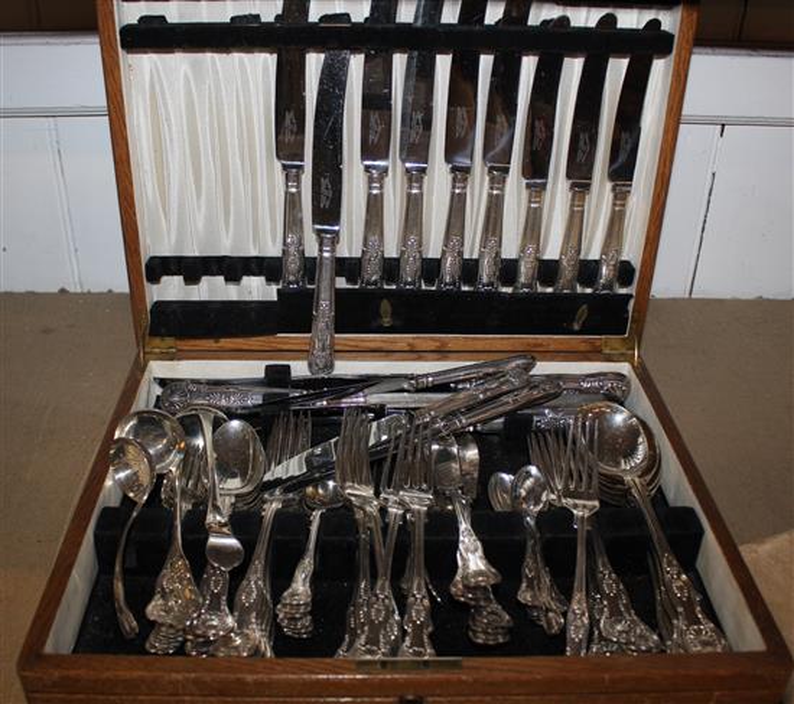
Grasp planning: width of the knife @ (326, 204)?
2.1 centimeters.
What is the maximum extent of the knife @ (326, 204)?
23.1 centimeters.
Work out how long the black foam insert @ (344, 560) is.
38.3 centimeters.
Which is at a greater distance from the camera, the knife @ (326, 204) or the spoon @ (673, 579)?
The knife.
